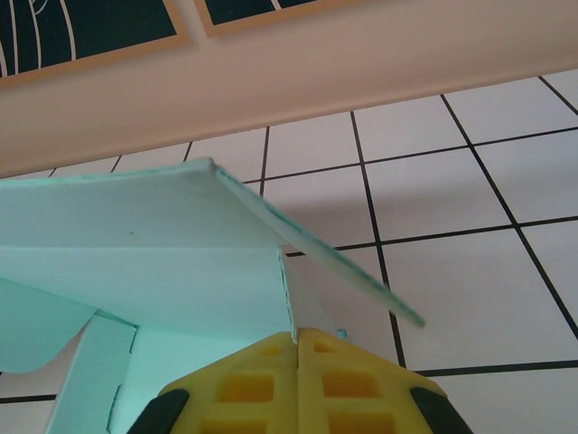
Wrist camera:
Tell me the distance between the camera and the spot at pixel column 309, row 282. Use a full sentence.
Seen from the camera, the spot at pixel column 309, row 282 lies at a depth of 265 mm.
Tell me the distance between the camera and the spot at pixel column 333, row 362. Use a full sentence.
Seen from the camera, the spot at pixel column 333, row 362 lies at a depth of 74 mm.
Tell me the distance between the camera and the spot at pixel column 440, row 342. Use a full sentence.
Seen from the camera, the spot at pixel column 440, row 342 lies at a depth of 216 mm.
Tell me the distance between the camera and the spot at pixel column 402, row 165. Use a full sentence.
Seen from the camera, the spot at pixel column 402, row 165 lies at a depth of 330 mm.
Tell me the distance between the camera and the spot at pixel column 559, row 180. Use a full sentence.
Seen from the camera, the spot at pixel column 559, row 180 lies at a depth of 279 mm.
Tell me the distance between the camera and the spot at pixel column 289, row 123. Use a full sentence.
Seen from the camera, the spot at pixel column 289, row 123 lies at a depth of 424 mm.
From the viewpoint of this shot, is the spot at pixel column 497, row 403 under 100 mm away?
no
